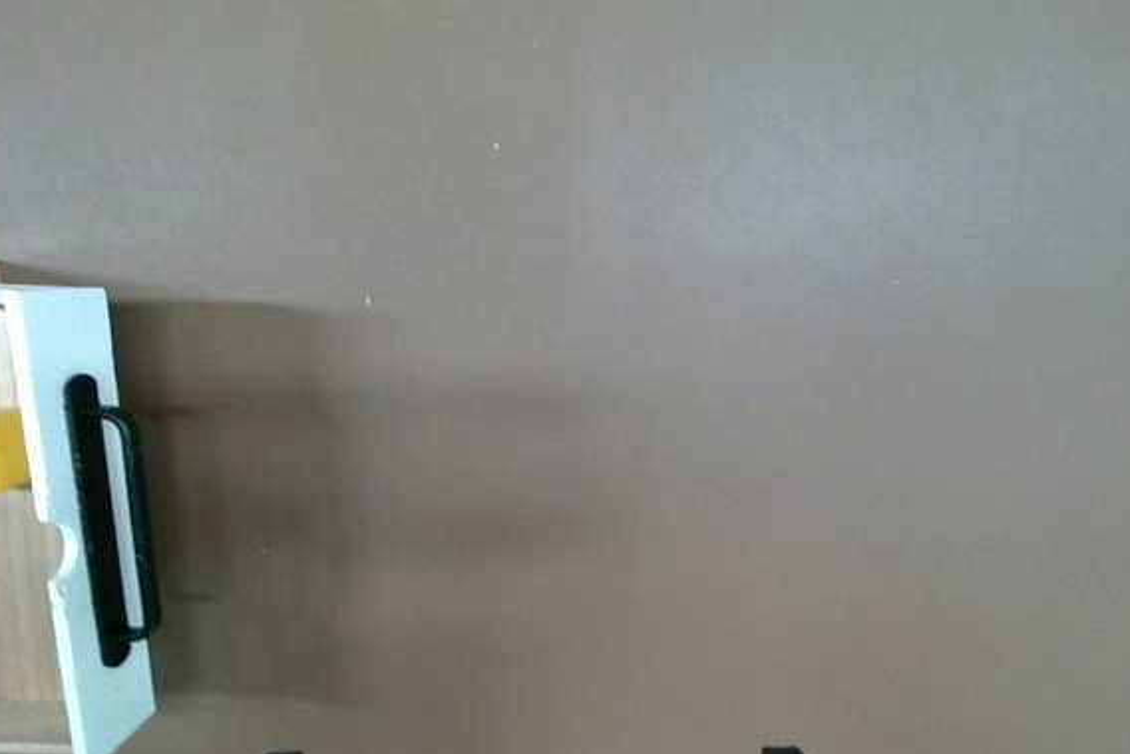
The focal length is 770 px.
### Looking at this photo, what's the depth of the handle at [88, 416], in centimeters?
About 49.4 centimeters.

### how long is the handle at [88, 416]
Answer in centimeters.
About 16.7 centimeters.

